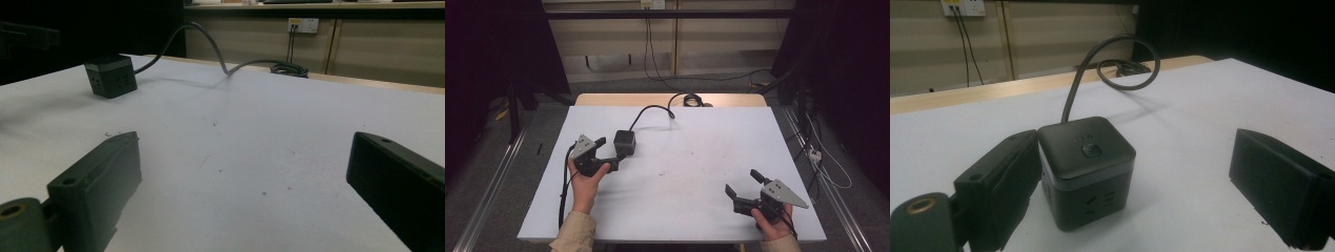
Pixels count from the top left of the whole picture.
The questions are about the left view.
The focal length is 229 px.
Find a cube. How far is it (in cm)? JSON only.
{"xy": [111, 76], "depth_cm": 35.6}
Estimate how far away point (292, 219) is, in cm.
16.1
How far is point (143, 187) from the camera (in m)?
0.194
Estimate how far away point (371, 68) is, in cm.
127.0
